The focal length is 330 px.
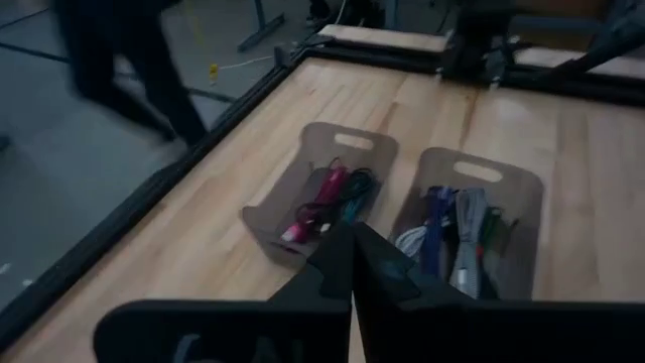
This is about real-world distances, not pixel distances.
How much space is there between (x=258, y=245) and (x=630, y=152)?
58.2cm

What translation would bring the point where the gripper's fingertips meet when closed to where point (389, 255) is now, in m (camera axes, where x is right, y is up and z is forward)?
(0.006, 0.002, -0.030)

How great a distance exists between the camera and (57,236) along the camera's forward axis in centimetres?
165.2

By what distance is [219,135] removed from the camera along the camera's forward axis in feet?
1.945

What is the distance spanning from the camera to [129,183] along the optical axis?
1.881 metres

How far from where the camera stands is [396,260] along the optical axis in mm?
77

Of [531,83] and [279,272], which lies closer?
[279,272]

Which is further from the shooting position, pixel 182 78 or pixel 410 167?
pixel 182 78

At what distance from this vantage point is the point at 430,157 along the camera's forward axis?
1.383ft

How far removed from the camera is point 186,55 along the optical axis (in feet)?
9.616

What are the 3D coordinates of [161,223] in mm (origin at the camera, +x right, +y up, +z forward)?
(-238, -56, 474)

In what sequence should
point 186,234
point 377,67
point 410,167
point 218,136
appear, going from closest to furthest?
1. point 186,234
2. point 410,167
3. point 218,136
4. point 377,67

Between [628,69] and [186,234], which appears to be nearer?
[186,234]

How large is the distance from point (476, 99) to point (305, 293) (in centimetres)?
66.5

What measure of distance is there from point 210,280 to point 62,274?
19.2 centimetres

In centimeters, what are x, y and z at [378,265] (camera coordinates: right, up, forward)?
(1.2, -1.9, 7.5)

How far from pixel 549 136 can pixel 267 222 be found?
0.483 m

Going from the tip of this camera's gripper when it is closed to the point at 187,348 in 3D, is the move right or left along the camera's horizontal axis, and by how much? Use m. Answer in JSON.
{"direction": "left", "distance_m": 0.025}

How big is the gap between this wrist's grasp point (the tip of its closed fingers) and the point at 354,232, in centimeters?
1.4

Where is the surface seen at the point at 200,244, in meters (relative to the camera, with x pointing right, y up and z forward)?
(-0.170, -0.082, 0.444)

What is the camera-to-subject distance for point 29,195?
6.141 feet

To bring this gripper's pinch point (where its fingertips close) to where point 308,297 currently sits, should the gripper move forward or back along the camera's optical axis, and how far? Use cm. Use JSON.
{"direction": "back", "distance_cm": 4.9}

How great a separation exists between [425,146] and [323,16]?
308.1 centimetres

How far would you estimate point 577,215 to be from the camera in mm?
431

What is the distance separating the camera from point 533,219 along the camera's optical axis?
42.9 centimetres

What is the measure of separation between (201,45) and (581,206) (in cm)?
330.7

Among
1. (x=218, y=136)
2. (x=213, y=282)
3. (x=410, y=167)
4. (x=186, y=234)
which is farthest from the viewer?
(x=218, y=136)
